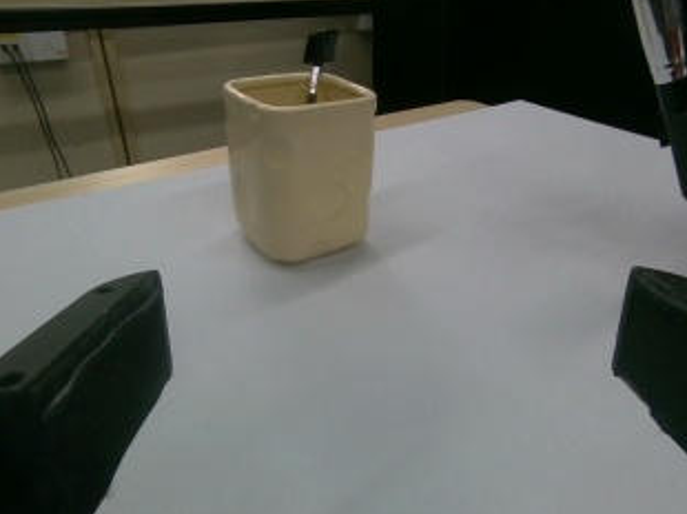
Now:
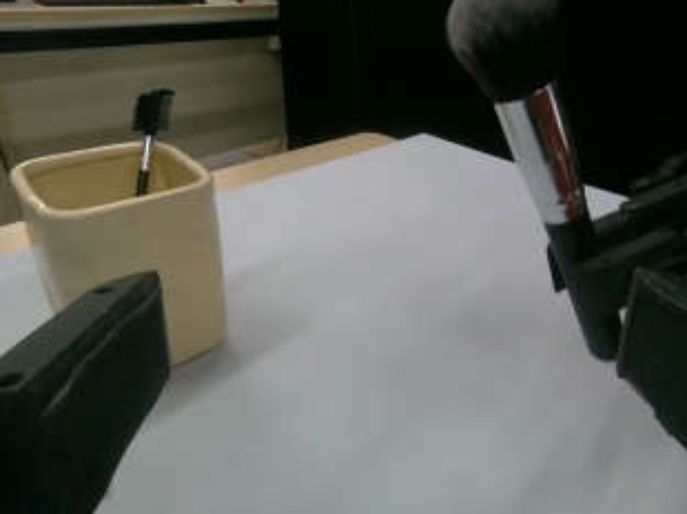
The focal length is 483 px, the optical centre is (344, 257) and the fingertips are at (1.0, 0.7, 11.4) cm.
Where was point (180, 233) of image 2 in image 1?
[350, 136]
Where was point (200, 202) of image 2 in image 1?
[365, 114]
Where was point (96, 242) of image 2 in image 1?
[298, 133]
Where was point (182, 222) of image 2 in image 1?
[353, 127]
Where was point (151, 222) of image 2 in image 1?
[334, 123]
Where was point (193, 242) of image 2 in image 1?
[358, 145]
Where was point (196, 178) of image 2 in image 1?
[361, 95]
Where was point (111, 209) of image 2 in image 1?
[311, 108]
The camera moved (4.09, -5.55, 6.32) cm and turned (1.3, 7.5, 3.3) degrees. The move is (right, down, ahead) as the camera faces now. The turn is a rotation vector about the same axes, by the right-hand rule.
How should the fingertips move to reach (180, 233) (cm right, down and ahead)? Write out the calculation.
Match in image 1: (350, 136)
Lens distortion: small
Corrected for the turn = (350, 136) rotated by (-1.3, -7.5, -3.3) degrees = (280, 148)
Shift in x = 280 − 180 = 100 px
Pixels from centre = 280 − 344 = -64 px
Depth = (focal length × move right − pixels from centre × move ahead) ÷ shift = (483 × 4.09 − (-64) × 6.32) ÷ 100 = (1975.47 − (-404.48)) ÷ 100 = 2379.95 ÷ 100 = 23.8 cm
Right of the camera = (x − centre x) × depth ÷ focal length = (180 − 344) × 23.8 ÷ 483 = -8.1 cm
Down from the camera = (y − centre y) × depth ÷ focal length = (233 − 257) × 23.8 ÷ 483 = -1.2 cm
Offset = (right, down, depth) − fingertips = (-8.1, -1.2, 23.8) − (1.0, 0.7, 11.4) = (-9.1, -1.9, 12.4) cm
Between the fingers? no
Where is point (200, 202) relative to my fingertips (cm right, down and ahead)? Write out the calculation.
Match in image 1: (365, 114)
Lens distortion: small
Corrected for the turn = (365, 114) rotated by (-1.3, -7.5, -3.3) degrees = (294, 126)
Shift in x = 294 − 200 = 94 px
Pixels from centre = 294 − 344 = -50 px
Depth = (focal length × move right − pixels from centre × move ahead) ÷ shift = (483 × 4.09 − (-50) × 6.32) ÷ 94 = (1975.47 − (-316)) ÷ 94 = 2291.47 ÷ 94 = 24.4 cm
Right of the camera = (x − centre x) × depth ÷ focal length = (200 − 344) × 24.4 ÷ 483 = -7.3 cm
Down from the camera = (y − centre y) × depth ÷ focal length = (202 − 257) × 24.4 ÷ 483 = -2.8 cm
Offset = (right, down, depth) − fingertips = (-7.3, -2.8, 24.4) − (1.0, 0.7, 11.4) = (-8.3, -3.5, 13.0) cm
Between the fingers? no
